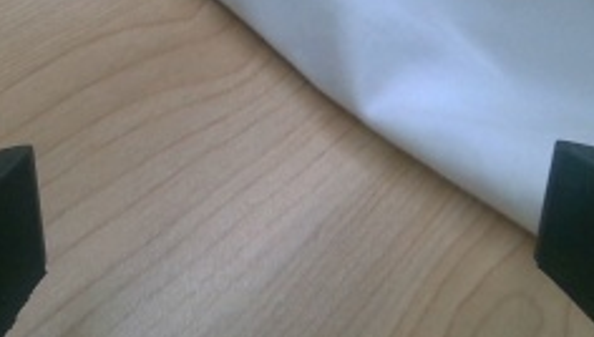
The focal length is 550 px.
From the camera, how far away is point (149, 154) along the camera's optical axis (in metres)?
0.138

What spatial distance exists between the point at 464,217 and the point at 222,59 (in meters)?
0.079

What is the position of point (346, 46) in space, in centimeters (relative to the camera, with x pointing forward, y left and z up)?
(14.6, -1.3, 3.3)

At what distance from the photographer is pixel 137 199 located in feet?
0.430

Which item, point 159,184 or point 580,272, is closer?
point 580,272

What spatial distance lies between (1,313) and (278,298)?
0.206 feet

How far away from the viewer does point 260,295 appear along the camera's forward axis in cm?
12.5

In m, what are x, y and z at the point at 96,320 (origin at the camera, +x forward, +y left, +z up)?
(0.116, 0.043, -0.033)

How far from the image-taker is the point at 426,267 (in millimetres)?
137

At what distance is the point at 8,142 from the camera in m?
0.132

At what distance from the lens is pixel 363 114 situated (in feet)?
0.484

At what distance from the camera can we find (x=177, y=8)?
16.5cm

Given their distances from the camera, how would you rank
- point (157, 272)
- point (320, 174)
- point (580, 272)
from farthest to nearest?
1. point (320, 174)
2. point (157, 272)
3. point (580, 272)

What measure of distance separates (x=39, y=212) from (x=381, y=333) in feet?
0.257

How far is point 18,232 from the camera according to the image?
0.267 feet

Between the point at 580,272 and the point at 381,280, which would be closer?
the point at 580,272

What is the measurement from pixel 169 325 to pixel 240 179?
0.040 m

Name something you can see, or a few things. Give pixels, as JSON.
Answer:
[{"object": "cloth", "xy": [504, 8]}]
